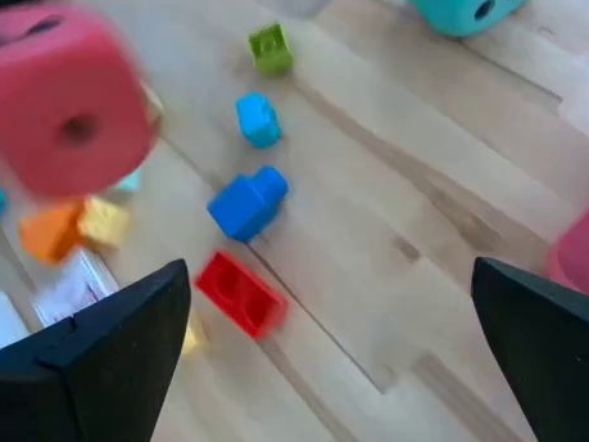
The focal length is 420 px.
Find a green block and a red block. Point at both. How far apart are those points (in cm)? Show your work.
Green block: pixel (268, 40), depth ≈ 35.0 cm
Red block: pixel (245, 298), depth ≈ 28.6 cm
Difference across the image ≈ 20.3 cm
Depth difference = 35.0 - 28.6 = 6.4 cm
Total distance = sqrt(difference across the image^2 + depth difference^2) = sqrt(20.3^2 + 6.4^2) = 21.3 cm
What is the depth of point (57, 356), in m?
0.06
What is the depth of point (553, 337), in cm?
7.8
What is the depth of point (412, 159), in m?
0.31
